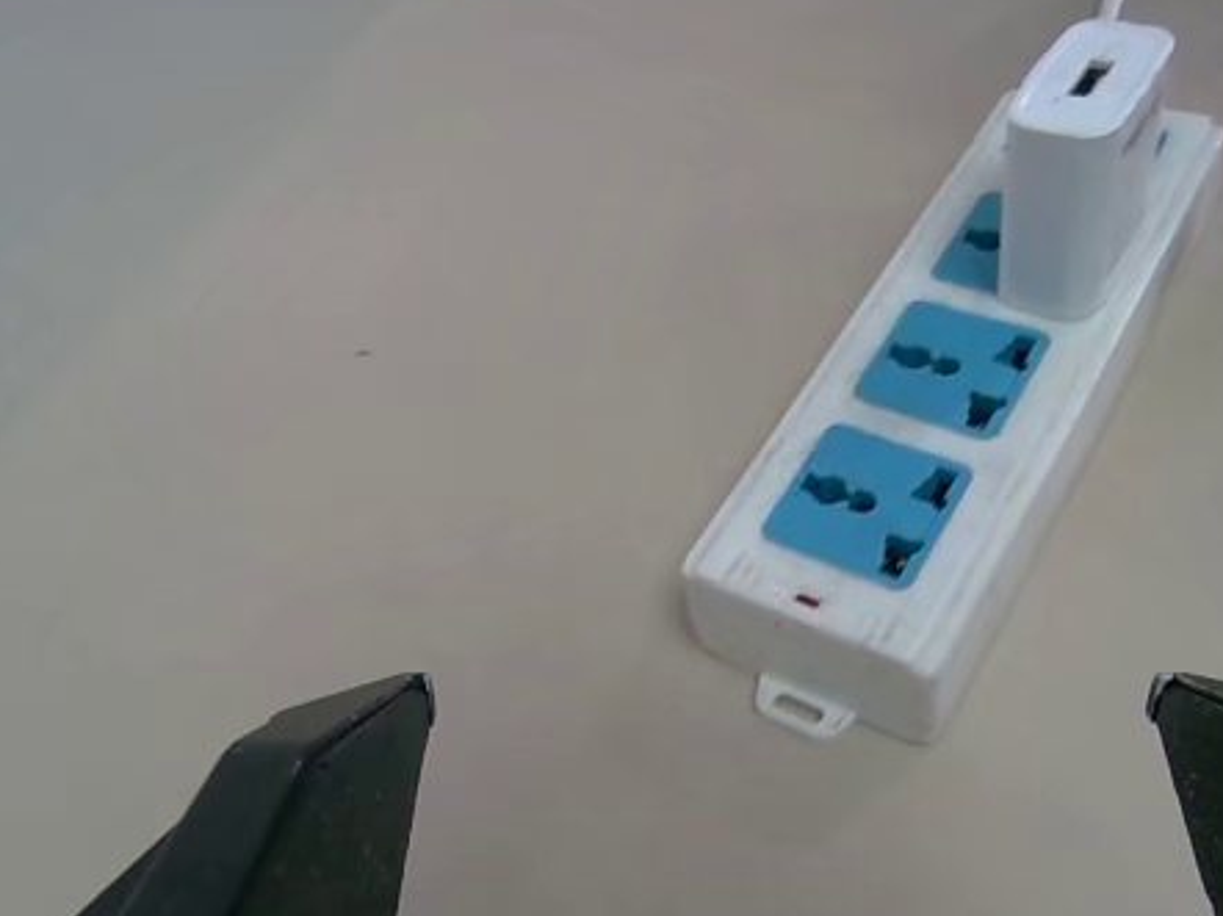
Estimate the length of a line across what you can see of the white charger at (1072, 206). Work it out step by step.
Actual size ~ 6.0 cm
Opposite edges: (1057, 315), (1099, 20)
Size in pixels = sqrt((1099 - 1057)**2 + (315 - 20)**2) = 298 px
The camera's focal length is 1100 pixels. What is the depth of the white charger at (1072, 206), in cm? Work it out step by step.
Distance from the camera = focal length * actual size / size in pixels = 1100 * 6.0 / 298 = 22.1 cm
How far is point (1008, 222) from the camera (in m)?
0.23
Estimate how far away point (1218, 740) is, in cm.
9.1
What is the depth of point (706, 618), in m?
0.24
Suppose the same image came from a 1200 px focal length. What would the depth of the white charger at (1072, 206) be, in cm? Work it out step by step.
Distance from the camera = focal length * actual size / size in pixels = 1200 * 6.0 / 298 = 24.2 cm
